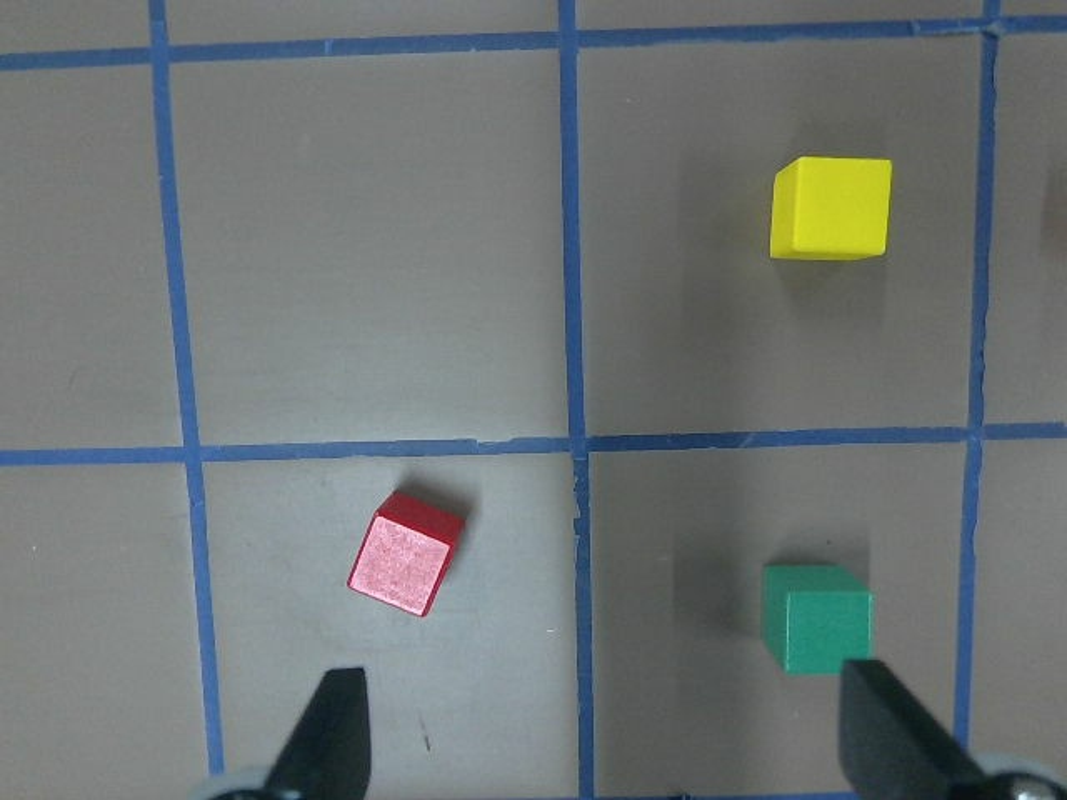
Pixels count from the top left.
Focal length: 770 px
The red block near (412, 537) is at a depth of 43.4 cm.
The physical width of the red block near (412, 537) comes out to 4.9 cm.
